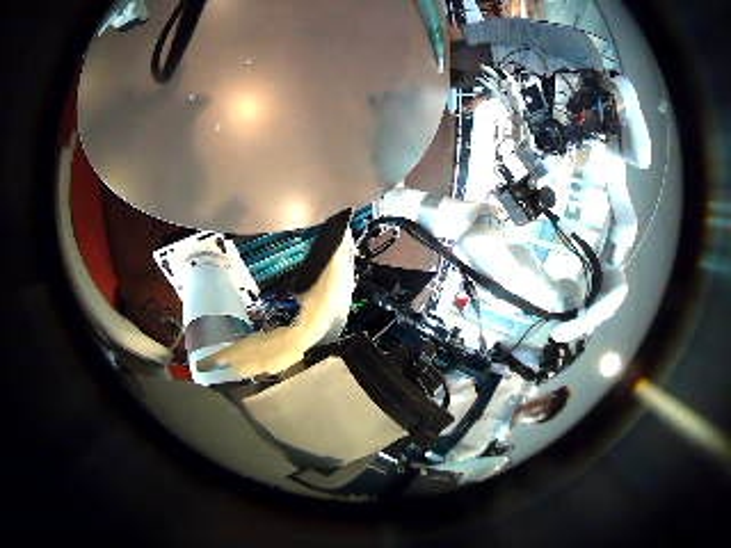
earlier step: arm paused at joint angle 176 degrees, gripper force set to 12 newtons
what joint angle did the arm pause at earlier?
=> 176 degrees
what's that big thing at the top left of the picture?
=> a large, smooth, rounded grey-beige surface
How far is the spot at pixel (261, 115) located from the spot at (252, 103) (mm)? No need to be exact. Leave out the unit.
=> 16
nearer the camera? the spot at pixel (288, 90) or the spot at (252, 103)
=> spot at (252, 103)
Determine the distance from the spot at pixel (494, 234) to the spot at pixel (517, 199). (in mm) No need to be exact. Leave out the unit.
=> 131
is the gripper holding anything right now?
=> not that i can see
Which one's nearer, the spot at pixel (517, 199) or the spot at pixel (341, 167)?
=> spot at pixel (517, 199)
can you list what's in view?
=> there's a big rounded grey-beige surface, white robot-like equipment, black cables, a white bracket-like part and a beige boxy thing.
